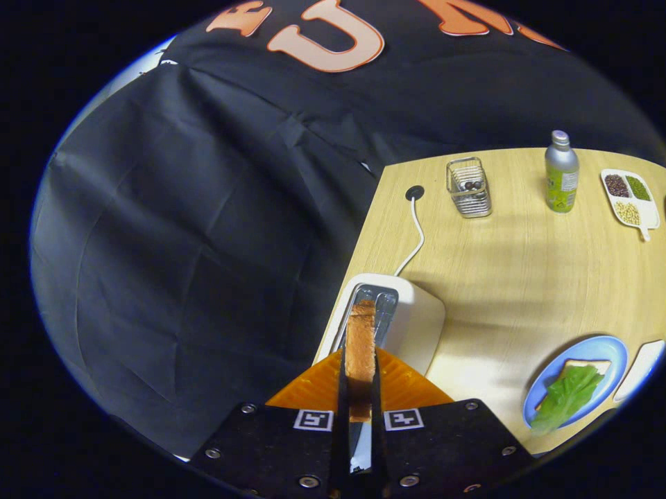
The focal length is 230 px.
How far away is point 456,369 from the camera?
11.73 inches

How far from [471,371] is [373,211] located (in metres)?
0.54

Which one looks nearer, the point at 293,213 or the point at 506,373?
the point at 506,373

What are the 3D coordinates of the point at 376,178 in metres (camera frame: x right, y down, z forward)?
(0.195, -0.385, 1.008)

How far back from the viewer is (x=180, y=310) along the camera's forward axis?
539mm

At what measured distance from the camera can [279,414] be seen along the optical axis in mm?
61

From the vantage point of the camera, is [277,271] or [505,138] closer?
[505,138]

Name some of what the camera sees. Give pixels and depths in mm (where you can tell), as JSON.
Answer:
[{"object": "white cord", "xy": [421, 240]}, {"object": "leafy greens", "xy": [565, 398]}, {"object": "wire basket", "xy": [468, 187]}, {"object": "pale wood-grain table", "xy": [520, 277], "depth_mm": 290}, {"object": "blue plate", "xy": [607, 350]}, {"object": "silver bottle", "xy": [561, 173]}]

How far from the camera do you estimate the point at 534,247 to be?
28.9 cm

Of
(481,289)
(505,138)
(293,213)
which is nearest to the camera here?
(481,289)

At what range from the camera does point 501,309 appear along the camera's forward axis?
293 mm

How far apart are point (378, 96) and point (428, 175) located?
35.2 centimetres

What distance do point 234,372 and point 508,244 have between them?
840 mm

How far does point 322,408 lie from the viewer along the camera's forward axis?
73 mm

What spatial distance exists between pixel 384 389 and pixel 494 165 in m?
0.59

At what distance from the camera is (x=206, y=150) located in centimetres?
66.9

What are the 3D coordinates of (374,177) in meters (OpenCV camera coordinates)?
(0.188, -0.391, 1.003)

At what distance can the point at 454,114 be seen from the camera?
1.581 ft
